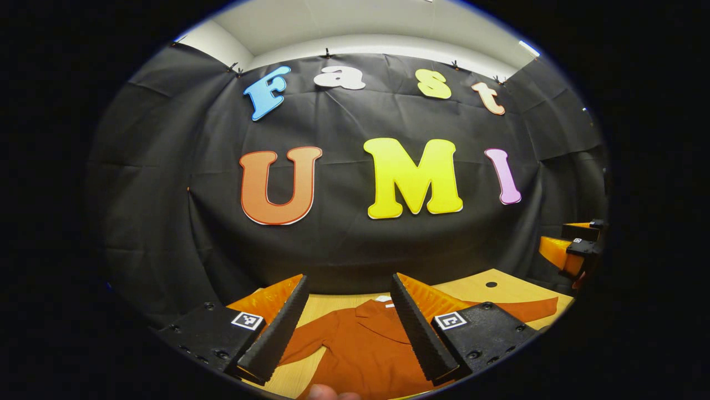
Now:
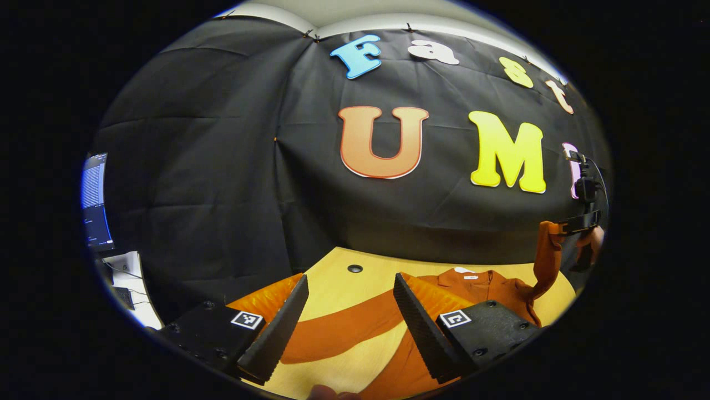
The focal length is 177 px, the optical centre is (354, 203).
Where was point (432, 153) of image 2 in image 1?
[326, 193]
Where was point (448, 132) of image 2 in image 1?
[342, 168]
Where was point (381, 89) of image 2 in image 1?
[281, 129]
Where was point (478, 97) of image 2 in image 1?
[378, 122]
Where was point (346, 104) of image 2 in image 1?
[247, 150]
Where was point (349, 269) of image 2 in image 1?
hidden
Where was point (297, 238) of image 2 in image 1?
[221, 283]
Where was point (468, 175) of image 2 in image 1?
[365, 210]
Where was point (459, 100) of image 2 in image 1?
[356, 130]
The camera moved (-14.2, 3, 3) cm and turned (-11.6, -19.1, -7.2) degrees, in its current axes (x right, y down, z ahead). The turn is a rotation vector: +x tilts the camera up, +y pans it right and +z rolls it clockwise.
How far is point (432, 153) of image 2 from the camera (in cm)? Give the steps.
Match in image 1: (326, 193)
Lens distortion: too large to triangulate
Depth ≈ 48.9 cm
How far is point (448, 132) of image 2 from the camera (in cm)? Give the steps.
Match in image 1: (342, 168)
Lens distortion: too large to triangulate
Depth ≈ 46.2 cm
